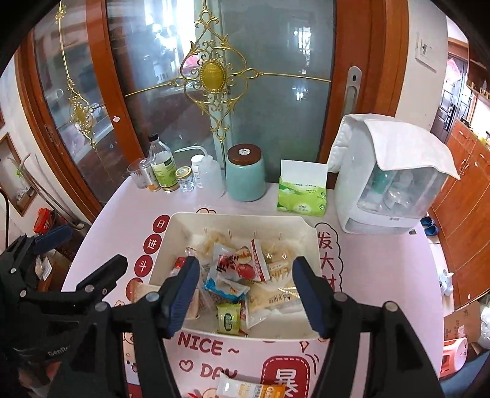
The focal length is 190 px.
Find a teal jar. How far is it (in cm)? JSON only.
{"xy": [245, 170], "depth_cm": 44.3}
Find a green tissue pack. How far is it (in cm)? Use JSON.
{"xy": [303, 180], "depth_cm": 45.8}
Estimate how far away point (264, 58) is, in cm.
32.5
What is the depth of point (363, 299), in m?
0.32
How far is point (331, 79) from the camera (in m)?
0.33
